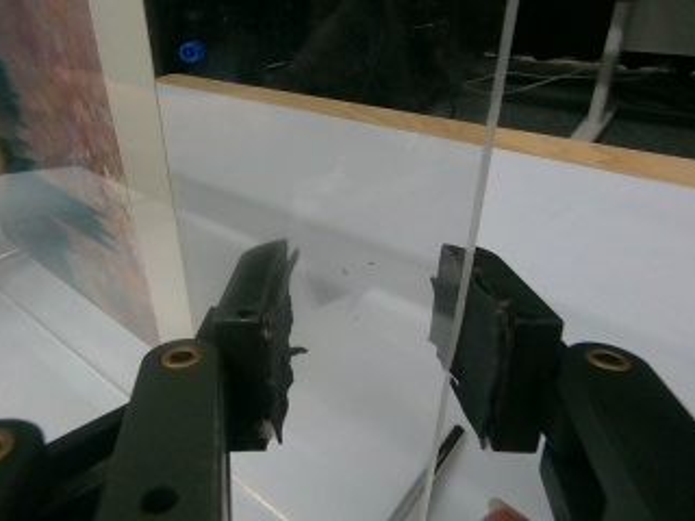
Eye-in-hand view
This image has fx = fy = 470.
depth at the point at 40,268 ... 32 cm.
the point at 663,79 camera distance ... 178 cm.
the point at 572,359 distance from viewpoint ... 7 cm.
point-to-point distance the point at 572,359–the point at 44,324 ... 30 cm.
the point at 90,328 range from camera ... 27 cm.
